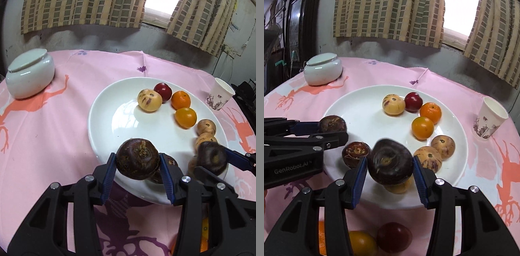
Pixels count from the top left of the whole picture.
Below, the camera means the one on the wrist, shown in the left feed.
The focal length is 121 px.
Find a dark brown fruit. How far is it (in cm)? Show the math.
Position in the image: (137, 158)
Opposite edges: (116, 159), (159, 159)
Span in pixels = 159 − 116 = 43 px
Actual span ≈ 3.9 cm
Depth = focal length × actual span ÷ span in pixels = 121 × 3.9 ÷ 43 = 11.0 cm
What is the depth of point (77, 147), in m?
0.155
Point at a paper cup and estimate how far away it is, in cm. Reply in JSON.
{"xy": [219, 94], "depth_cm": 25.7}
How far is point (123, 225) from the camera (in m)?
0.102
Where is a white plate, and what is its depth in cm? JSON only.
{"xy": [109, 126], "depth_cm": 18.4}
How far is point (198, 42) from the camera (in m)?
0.573
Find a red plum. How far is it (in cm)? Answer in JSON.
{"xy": [163, 91], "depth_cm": 23.4}
